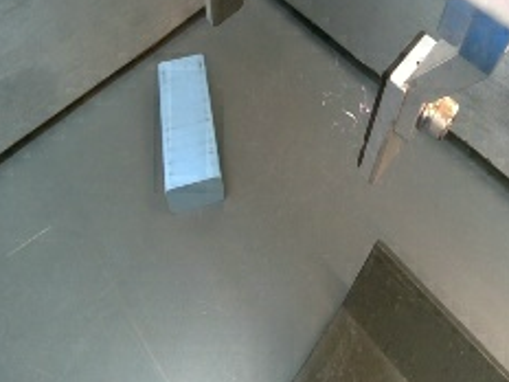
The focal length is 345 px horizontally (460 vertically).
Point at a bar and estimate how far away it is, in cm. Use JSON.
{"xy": [189, 128], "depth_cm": 26.5}
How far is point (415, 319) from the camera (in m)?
0.198
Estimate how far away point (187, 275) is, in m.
0.238
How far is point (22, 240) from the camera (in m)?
0.249
